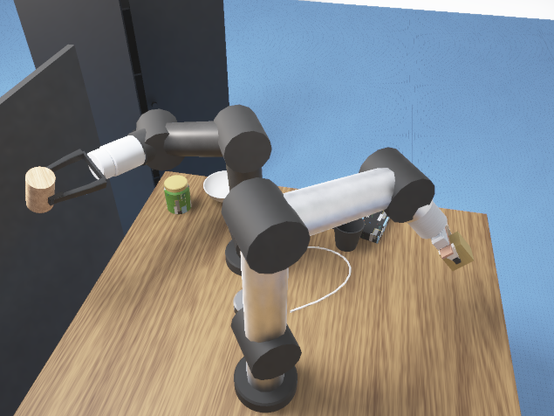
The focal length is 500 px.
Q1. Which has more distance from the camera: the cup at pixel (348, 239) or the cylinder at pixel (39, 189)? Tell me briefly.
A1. The cup is further away.

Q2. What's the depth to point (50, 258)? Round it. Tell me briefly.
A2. Depth: 145 centimeters.

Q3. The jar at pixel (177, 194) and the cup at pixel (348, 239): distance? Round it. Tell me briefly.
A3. I get 50 centimeters.

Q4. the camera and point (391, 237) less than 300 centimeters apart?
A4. Yes.

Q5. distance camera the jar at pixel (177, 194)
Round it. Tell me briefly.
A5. The jar at pixel (177, 194) sits about 143 centimeters away.

